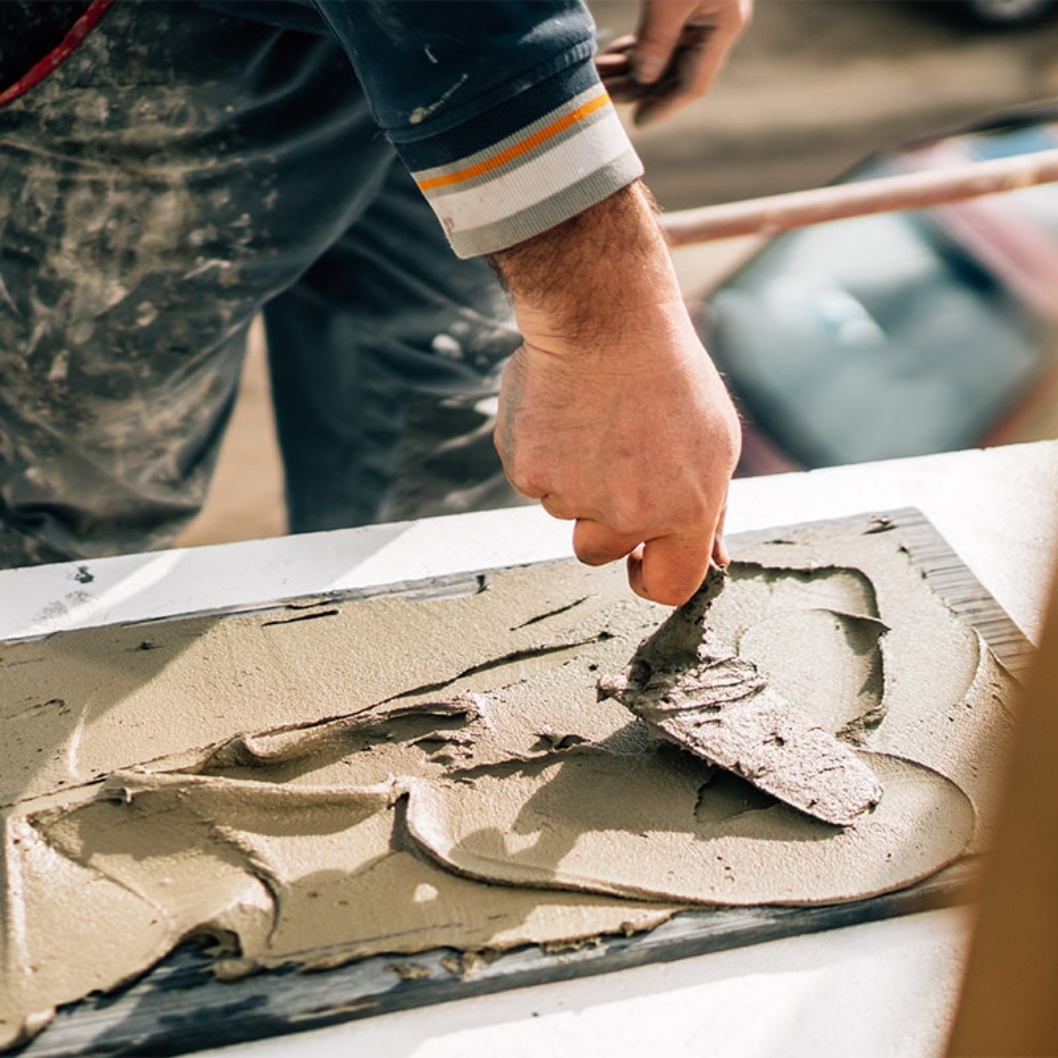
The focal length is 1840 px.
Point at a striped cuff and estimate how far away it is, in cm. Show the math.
Position in the image: (532, 176)
Edge pixels: (442, 221), (624, 131)
Span in pixels = sqrt((624 - 442)**2 + (221 - 131)**2) = 203 px
Real span ~ 9.1 cm
Distance from the camera = focal length * real span / span in pixels = 1840 * 9.1 / 203 = 82.5 cm
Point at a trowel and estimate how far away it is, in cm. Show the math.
Position in the image: (738, 717)
Edge pixels: (640, 643), (862, 812)
Span in pixels = sqrt((862 - 640)**2 + (812 - 643)**2) = 279 px
Real span ~ 14.2 cm
Distance from the camera = focal length * real span / span in pixels = 1840 * 14.2 / 279 = 93.6 cm
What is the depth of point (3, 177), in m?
1.101
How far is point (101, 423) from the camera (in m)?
1.223
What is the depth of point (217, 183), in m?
1.130
